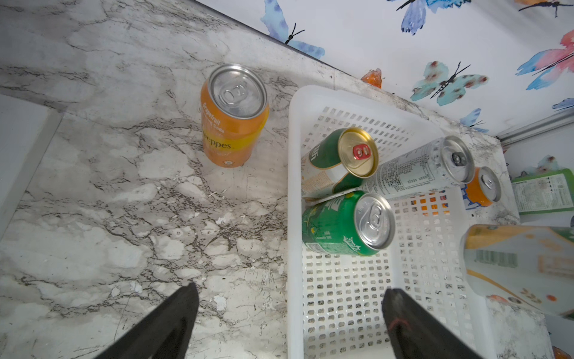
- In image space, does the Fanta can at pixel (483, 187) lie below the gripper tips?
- Nope.
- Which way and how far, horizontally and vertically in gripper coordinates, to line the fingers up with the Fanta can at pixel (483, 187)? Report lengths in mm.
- 289 mm right and 52 mm down.
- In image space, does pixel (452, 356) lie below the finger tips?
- Yep.
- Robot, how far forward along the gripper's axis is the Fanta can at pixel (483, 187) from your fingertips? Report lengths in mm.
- 202 mm.
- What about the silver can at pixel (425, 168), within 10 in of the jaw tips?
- Yep.
